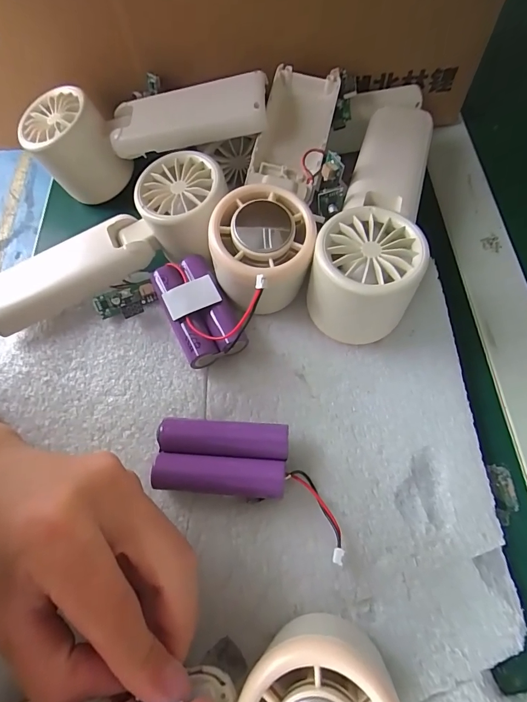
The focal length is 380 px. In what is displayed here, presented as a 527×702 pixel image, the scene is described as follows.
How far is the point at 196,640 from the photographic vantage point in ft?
0.56

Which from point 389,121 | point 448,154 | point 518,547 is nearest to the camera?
point 518,547

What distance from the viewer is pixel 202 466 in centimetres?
18.8

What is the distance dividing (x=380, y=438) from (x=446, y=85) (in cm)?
26.4

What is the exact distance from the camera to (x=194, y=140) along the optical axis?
0.24 meters

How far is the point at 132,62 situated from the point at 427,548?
0.35 m

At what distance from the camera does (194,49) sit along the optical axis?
26.5 cm

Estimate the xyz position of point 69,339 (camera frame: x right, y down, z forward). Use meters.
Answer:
(-0.121, -0.007, 0.238)

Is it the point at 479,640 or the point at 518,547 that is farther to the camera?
the point at 518,547

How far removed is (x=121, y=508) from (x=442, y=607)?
5.83 inches

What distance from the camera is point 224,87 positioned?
0.796 feet

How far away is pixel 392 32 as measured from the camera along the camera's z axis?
0.25 metres

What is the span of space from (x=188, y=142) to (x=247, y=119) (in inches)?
1.61

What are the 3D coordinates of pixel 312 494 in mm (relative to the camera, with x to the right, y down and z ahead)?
(25, 73, 194)

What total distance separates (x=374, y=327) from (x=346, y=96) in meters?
0.16

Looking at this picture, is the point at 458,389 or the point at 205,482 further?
the point at 458,389

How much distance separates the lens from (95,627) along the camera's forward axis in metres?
0.12

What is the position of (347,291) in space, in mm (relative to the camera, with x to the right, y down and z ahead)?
(40, -28, 179)

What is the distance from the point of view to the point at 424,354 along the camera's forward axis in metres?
0.22

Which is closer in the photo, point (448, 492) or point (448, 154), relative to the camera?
point (448, 492)

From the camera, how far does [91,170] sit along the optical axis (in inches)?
10.42

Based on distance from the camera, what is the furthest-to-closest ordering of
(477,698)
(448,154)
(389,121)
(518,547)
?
(448,154) → (389,121) → (518,547) → (477,698)

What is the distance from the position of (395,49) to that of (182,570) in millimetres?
338
